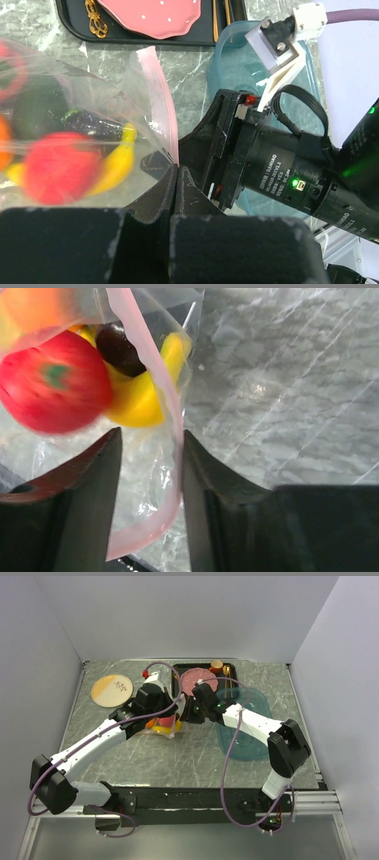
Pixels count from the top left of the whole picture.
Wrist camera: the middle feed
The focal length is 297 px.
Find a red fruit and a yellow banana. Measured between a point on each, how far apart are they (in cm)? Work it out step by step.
Red fruit: at (52, 390), depth: about 17.4 cm
Yellow banana: at (139, 398), depth: about 18.4 cm
Difference in the image plane: about 5.0 cm
Depth difference = 18.4 - 17.4 = 1.0 cm
Total distance = sqrt(difference in the image plane^2 + depth difference^2) = sqrt(5.0^2 + 1.0^2) = 5.1 cm
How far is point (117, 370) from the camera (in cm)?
21.4
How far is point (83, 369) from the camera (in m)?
0.182
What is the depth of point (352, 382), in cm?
19.0
